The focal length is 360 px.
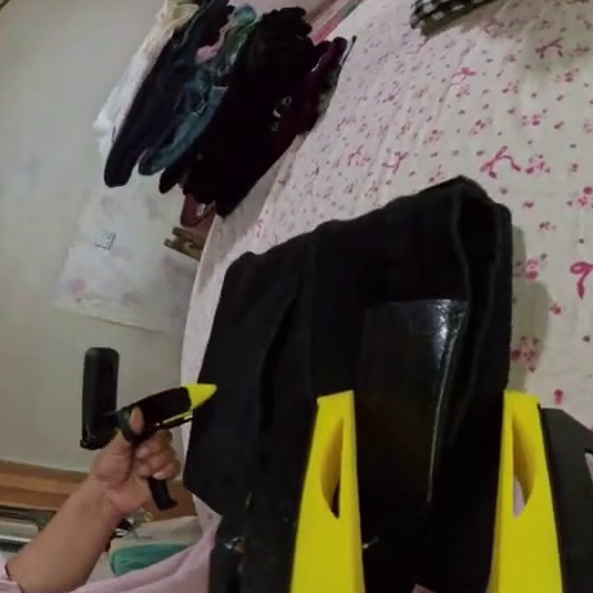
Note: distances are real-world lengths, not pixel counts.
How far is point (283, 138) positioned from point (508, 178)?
65.6cm

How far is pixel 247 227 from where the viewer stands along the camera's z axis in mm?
889

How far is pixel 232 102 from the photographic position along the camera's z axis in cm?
79.6

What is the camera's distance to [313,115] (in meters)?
0.77

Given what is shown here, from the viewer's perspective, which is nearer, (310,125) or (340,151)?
(340,151)

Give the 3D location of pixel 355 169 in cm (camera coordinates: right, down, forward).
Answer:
(7.7, -18.8, 52.7)

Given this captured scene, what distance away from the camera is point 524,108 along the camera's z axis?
0.958 ft

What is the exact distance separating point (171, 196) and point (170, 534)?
221.6 centimetres

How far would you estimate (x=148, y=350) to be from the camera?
261.3 cm

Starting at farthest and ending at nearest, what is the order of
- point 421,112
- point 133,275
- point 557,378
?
point 133,275 → point 421,112 → point 557,378

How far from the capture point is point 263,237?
762 mm

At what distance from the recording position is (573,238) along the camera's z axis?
203 millimetres

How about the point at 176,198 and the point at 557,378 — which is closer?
the point at 557,378

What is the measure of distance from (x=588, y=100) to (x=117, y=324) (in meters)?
2.77

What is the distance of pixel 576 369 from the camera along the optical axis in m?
0.17

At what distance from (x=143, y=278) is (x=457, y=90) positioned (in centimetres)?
257.6

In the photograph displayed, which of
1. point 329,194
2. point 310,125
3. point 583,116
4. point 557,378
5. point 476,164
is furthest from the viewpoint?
point 310,125

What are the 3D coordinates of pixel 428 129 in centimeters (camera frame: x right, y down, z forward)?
(14.4, -21.1, 41.1)

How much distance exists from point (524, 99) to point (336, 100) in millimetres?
516

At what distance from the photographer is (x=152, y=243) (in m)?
2.66

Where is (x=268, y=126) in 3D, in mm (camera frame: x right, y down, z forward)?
(-83, -390, 830)

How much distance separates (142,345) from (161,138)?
1.98 metres

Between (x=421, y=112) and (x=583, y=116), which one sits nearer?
(x=583, y=116)
